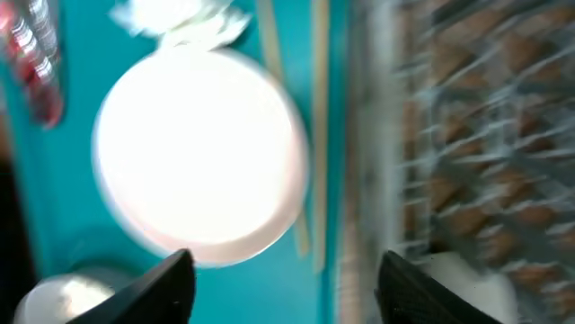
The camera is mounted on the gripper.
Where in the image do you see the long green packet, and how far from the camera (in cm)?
No long green packet in this image.

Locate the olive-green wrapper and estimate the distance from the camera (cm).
Not found.

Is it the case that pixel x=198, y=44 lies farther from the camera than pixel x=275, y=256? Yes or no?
No.

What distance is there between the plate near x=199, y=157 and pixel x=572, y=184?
Roughly 29.9cm.

